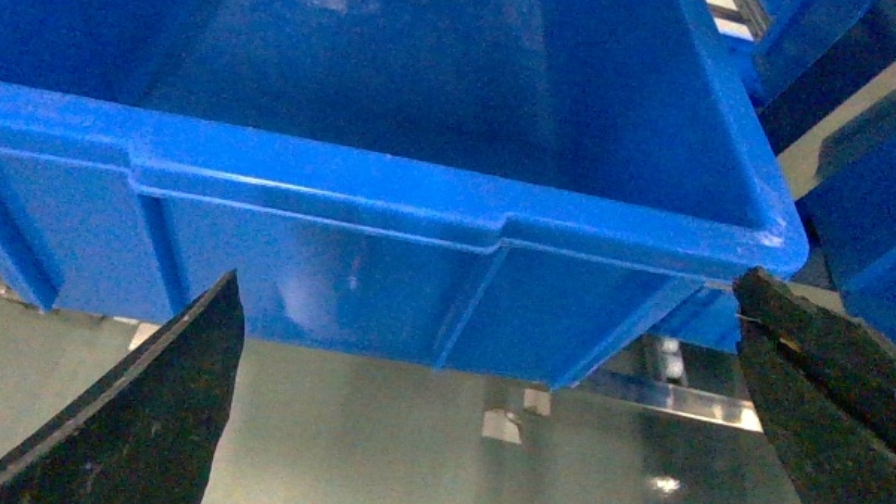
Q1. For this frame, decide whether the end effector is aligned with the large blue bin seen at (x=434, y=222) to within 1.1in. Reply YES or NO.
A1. NO

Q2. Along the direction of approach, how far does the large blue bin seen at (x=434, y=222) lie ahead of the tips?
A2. Around 88mm

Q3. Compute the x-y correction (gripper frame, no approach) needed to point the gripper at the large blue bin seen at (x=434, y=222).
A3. 9mm left / 43mm down

